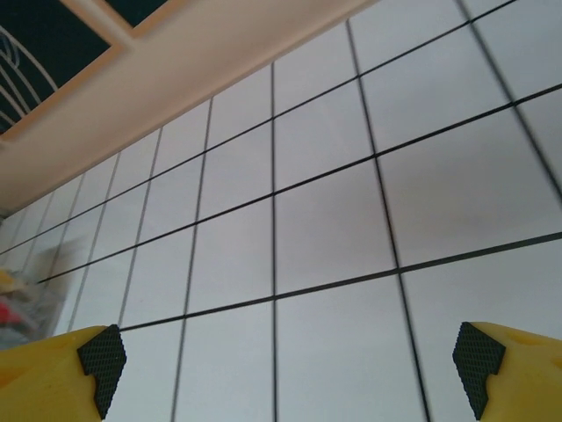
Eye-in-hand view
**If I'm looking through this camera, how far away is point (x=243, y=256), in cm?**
31.7 centimeters

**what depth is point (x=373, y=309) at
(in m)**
0.232 meters

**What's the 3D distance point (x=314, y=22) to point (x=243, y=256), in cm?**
29.5 centimeters

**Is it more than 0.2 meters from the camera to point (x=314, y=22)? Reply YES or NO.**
YES

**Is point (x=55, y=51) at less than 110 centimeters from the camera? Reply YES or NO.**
YES

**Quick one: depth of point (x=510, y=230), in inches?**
8.2 inches

